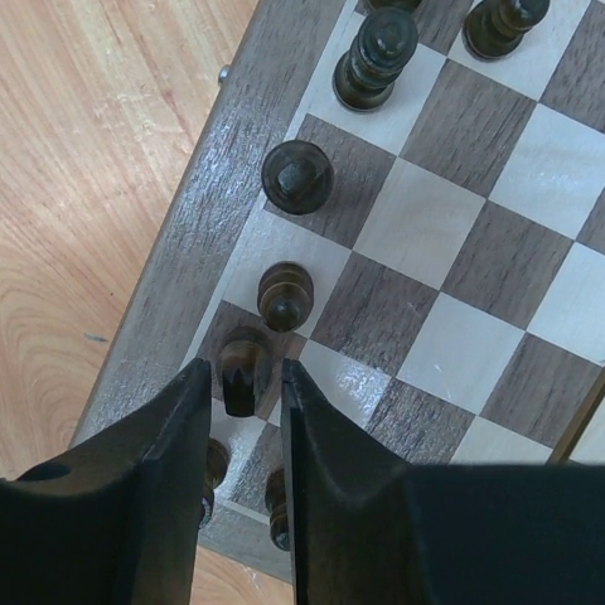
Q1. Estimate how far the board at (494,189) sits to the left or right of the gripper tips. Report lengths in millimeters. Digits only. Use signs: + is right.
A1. 73

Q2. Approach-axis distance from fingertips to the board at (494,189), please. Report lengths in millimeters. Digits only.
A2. 48

